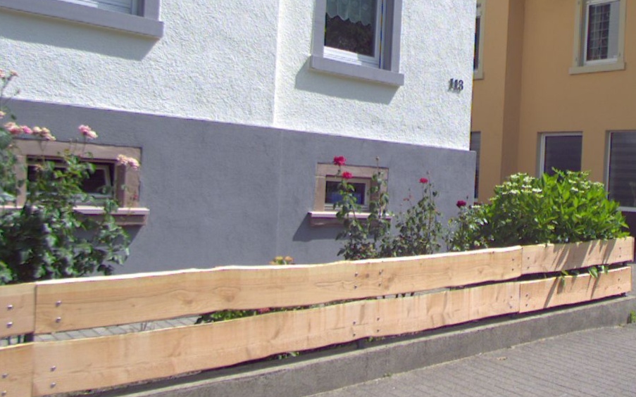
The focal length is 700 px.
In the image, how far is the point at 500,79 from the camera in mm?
15103

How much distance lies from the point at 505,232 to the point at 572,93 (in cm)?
894

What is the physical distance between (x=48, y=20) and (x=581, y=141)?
1143 centimetres

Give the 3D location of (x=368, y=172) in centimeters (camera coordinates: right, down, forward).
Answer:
(56, -28, 768)

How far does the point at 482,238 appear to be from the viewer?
6081mm

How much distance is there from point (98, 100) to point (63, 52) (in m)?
0.43

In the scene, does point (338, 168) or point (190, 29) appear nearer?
point (190, 29)

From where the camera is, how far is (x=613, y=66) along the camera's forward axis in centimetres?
1336

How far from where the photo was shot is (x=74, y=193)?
16.6 feet

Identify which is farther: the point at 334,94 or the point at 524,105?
the point at 524,105

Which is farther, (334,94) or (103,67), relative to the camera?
(334,94)

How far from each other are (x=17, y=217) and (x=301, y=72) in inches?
139

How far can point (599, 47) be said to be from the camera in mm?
14190

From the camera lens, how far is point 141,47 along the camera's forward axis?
20.1 ft

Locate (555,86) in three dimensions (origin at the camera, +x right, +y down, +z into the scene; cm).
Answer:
(514, -235, 1460)

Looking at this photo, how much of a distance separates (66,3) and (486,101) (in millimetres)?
11292

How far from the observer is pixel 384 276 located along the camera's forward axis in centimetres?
479

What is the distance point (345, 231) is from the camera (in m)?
6.13

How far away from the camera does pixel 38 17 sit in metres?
5.66

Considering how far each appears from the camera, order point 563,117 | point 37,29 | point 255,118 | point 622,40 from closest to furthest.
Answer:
point 37,29 < point 255,118 < point 622,40 < point 563,117

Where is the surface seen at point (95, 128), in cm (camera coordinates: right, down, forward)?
(-175, -54, 587)

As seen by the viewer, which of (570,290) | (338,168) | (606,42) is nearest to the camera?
(570,290)

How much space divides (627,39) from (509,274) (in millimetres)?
9572
